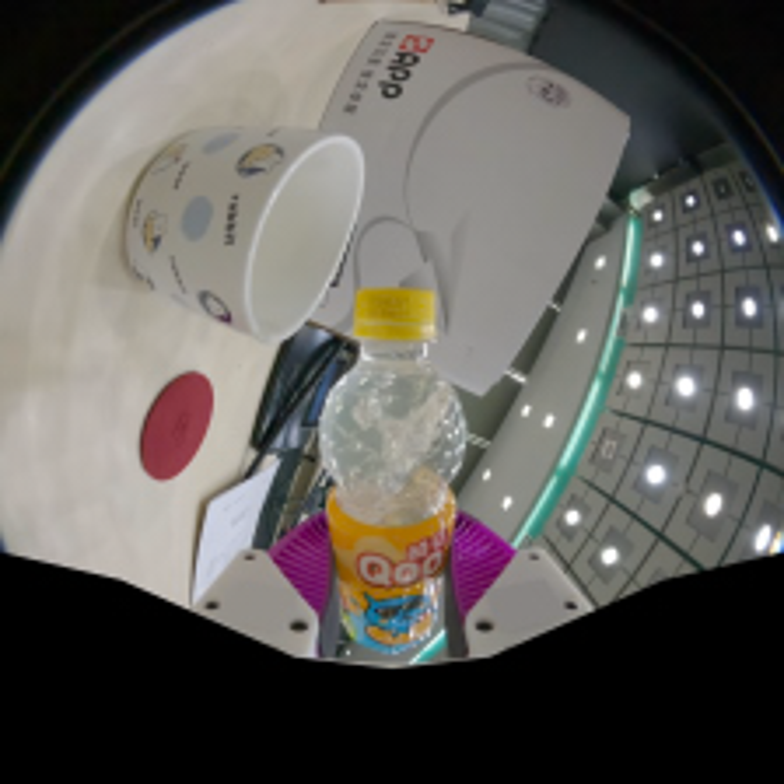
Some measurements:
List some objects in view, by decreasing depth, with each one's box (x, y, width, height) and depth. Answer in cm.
black plastic object: [245, 326, 112, 150], 36.4 cm
white paper sheet: [192, 462, 88, 144], 34.4 cm
red round coaster: [140, 371, 74, 109], 18.0 cm
white paper cup: [126, 126, 238, 217], 6.8 cm

